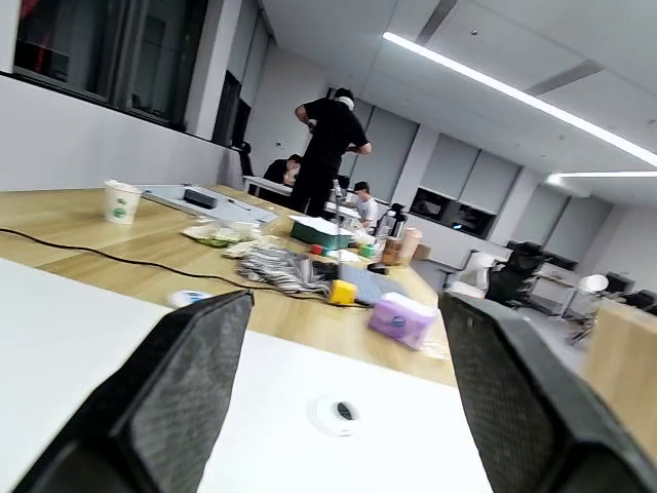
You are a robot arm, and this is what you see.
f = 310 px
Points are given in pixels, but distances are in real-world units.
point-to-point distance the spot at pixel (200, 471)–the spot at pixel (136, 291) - 18.5 in
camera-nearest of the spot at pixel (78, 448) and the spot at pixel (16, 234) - the spot at pixel (78, 448)
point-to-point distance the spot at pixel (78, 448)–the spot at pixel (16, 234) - 25.6 in
